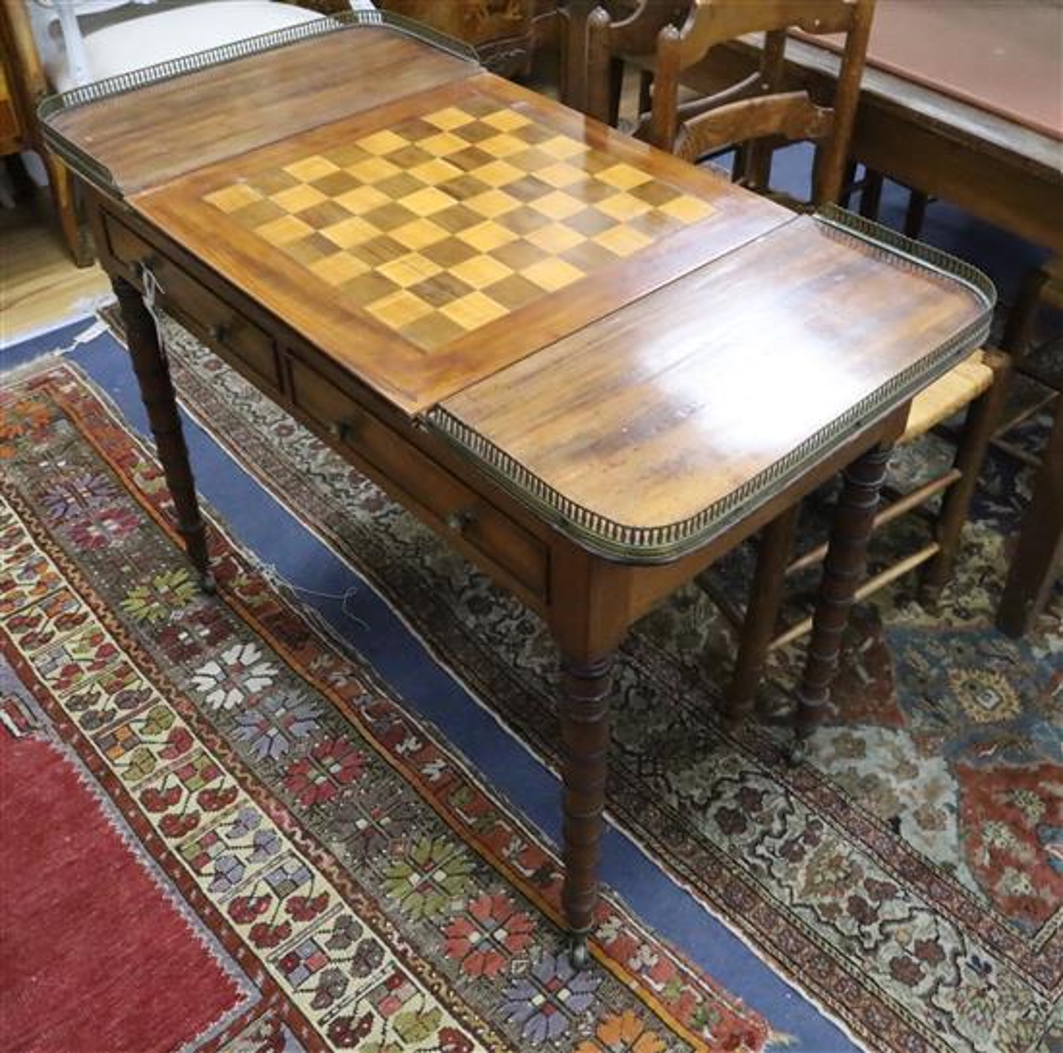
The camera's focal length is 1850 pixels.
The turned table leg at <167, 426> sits 248cm from the camera.
